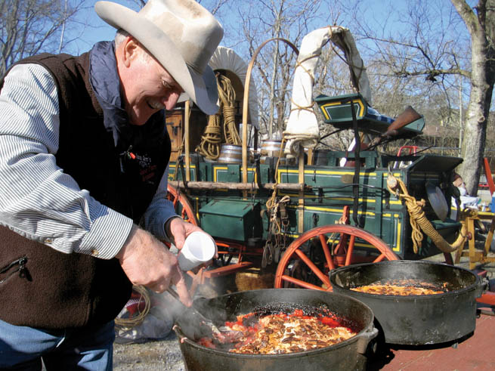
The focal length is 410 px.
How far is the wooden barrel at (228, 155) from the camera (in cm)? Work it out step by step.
Endpoints: (219, 154), (242, 154)
Actual size ≈ 31.3 cm
Size in the image = 242 - 219 = 23 px
Distance from the camera = focal length · actual size / size in the image = 410 · 31.3 / 23 = 558.0 cm
